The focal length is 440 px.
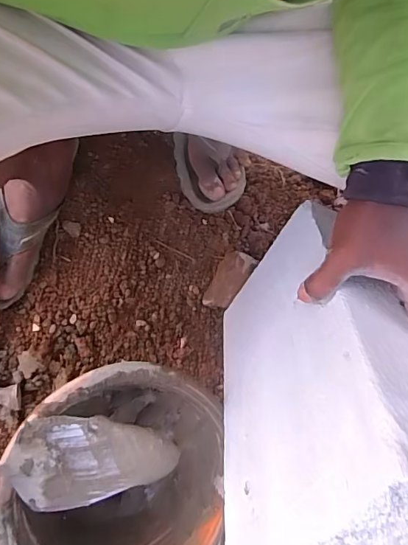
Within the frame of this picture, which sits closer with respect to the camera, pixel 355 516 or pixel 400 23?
pixel 355 516

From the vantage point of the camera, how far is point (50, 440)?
1.235 ft

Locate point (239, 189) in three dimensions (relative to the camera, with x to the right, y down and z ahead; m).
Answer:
(0.053, -0.128, 0.693)

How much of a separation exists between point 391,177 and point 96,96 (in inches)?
9.64

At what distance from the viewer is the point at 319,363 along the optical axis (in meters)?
0.36

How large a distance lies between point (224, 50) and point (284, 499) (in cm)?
36.5

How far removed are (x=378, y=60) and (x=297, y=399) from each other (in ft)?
0.90

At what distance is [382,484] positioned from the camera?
254 millimetres

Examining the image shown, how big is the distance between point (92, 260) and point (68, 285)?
1.85 inches

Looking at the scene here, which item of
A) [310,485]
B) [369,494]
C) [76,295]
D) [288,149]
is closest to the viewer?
[369,494]

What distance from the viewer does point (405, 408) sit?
0.946 feet

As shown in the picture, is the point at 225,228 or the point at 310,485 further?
the point at 225,228

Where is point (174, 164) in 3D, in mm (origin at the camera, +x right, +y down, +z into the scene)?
(-48, -165, 678)

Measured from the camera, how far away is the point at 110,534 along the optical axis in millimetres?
524

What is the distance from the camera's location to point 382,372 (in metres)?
0.31

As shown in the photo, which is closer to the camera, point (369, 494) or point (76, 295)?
point (369, 494)

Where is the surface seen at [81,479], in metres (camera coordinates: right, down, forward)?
(-0.107, 0.179, 0.376)

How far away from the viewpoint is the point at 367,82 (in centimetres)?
36.3

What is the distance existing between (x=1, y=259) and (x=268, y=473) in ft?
1.33

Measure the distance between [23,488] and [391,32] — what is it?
1.537 feet

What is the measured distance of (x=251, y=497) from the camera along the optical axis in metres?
0.37

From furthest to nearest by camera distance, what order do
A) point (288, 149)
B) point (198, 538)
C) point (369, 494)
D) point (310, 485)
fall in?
point (198, 538) → point (288, 149) → point (310, 485) → point (369, 494)

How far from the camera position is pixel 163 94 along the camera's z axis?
15.20 inches
